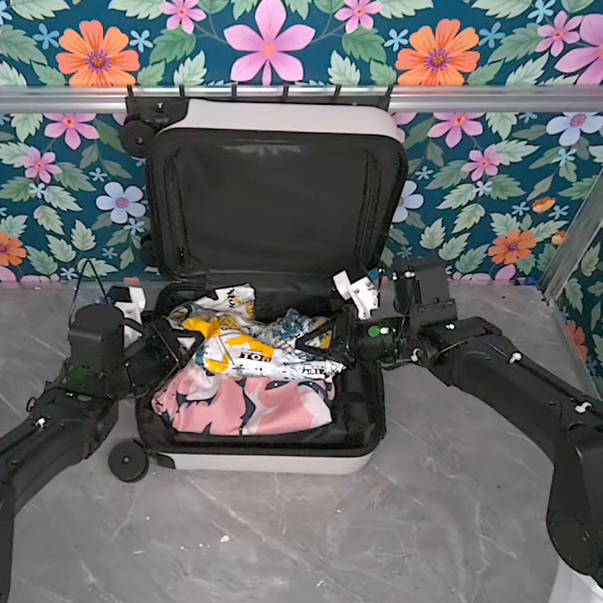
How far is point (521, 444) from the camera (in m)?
1.007
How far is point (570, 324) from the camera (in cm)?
121.2
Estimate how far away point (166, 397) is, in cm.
95.1
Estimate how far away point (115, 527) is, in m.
0.917
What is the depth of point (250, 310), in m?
1.083
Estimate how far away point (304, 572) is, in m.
0.875
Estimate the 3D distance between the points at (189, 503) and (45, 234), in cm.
57.6
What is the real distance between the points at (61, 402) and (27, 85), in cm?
53.4
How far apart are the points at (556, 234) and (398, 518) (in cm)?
64.4
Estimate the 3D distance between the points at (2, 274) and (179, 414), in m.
0.524
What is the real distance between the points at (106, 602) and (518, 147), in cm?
95.8
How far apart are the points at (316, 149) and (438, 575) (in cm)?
62.4
